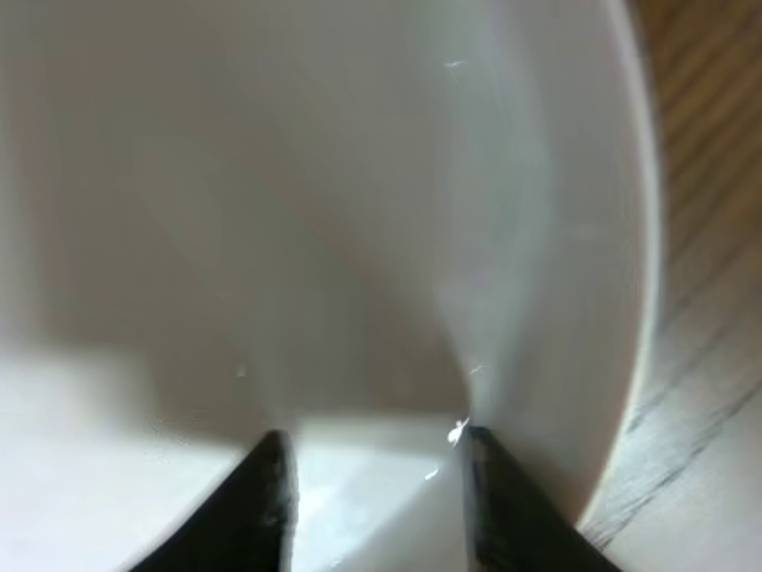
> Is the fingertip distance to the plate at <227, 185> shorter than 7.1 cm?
Yes.
